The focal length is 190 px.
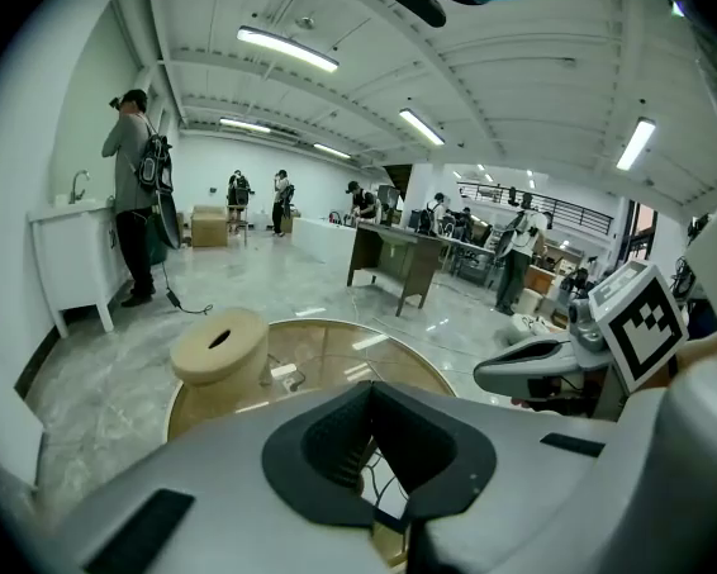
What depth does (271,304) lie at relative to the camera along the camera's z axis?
5.016 ft

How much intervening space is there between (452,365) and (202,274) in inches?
100.19

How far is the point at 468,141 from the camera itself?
9.758ft

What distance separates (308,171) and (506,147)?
5086 millimetres

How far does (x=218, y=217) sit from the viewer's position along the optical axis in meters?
2.737

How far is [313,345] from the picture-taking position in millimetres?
598

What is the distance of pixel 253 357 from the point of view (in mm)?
336

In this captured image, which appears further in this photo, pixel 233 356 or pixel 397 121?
pixel 397 121

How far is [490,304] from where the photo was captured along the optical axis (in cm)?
262.7

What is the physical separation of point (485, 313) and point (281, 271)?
2703 mm

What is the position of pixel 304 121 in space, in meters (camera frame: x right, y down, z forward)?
(-1.281, -3.815, 3.528)

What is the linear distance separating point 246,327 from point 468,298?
3014mm

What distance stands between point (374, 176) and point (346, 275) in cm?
495.2

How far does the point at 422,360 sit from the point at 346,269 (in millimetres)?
2436

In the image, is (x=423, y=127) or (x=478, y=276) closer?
(x=423, y=127)

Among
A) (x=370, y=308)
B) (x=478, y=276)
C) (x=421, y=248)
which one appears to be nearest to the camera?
(x=421, y=248)

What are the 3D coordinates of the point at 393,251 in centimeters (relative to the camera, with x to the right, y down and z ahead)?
(36.9, -38.1, 198.9)

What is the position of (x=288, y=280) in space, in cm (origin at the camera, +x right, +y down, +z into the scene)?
(-78.1, -7.2, 206.1)

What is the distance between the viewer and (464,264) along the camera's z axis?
4.022m

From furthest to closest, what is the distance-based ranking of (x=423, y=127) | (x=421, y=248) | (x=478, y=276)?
(x=478, y=276) > (x=423, y=127) > (x=421, y=248)

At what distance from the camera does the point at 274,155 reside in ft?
14.910

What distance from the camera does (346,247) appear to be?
10.124ft

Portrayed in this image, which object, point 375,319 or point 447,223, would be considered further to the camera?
point 447,223
